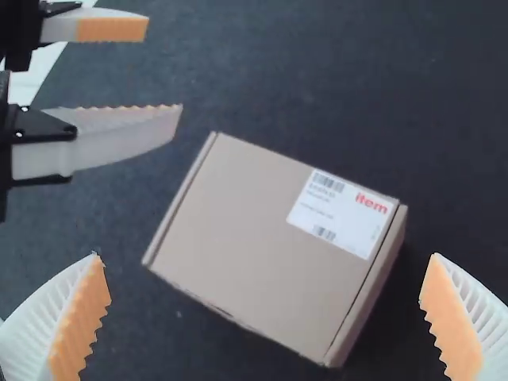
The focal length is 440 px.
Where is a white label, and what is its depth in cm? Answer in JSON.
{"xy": [340, 214], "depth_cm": 30.8}
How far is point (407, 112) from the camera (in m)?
0.42
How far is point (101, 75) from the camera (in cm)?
58.5
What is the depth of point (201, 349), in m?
0.39
